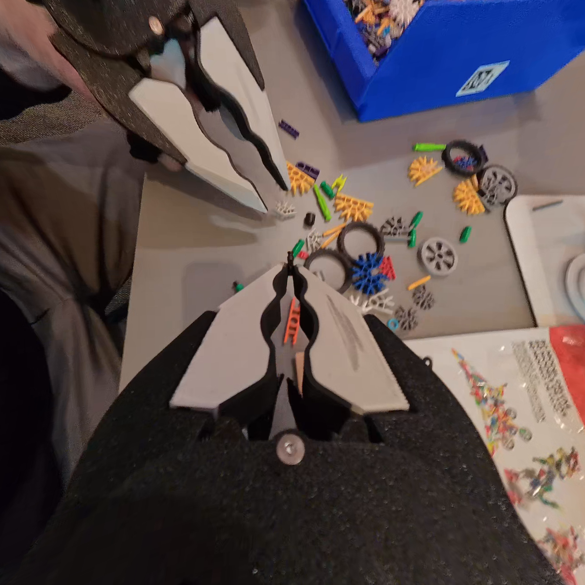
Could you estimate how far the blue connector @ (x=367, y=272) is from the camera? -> It's 0.214 m away.
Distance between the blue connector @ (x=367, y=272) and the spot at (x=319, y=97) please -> That's roughly 0.200 m.
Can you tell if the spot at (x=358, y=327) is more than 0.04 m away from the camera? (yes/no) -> yes
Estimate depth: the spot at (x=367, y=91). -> Estimated at 0.216 m.
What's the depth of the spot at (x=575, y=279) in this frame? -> The depth is 0.250 m.
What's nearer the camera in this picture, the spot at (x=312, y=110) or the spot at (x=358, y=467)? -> The spot at (x=358, y=467) is closest.
